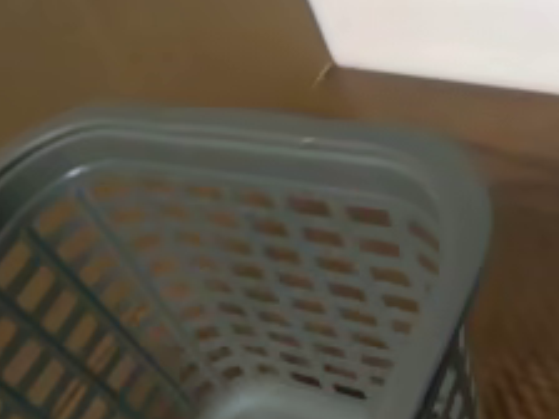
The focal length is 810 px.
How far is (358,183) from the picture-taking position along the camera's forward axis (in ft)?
1.221

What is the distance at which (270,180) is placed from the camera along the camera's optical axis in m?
0.407

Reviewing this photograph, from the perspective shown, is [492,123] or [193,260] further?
[492,123]

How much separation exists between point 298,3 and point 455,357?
566 mm

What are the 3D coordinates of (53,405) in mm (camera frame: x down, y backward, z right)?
(115, -505, -132)

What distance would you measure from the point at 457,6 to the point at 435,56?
0.076m

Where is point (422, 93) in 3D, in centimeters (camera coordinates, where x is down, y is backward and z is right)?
(-11.8, -80.5, 14.6)

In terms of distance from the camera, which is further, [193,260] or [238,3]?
[238,3]

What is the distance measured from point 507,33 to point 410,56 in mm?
121

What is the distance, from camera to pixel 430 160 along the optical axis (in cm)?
33.9

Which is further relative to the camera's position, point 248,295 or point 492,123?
point 492,123

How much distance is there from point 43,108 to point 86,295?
0.180 m

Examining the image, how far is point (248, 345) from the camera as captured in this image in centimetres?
57.5

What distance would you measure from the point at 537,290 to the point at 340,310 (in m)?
0.209

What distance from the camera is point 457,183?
0.324 meters

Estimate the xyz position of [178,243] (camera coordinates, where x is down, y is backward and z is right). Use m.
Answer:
(0.019, -0.502, -0.059)

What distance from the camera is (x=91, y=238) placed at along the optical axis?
0.504 m

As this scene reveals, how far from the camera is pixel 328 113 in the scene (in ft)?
2.754

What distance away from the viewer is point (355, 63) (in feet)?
2.844

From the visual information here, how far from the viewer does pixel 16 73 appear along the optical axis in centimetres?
60.0

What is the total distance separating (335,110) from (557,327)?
13.84 inches
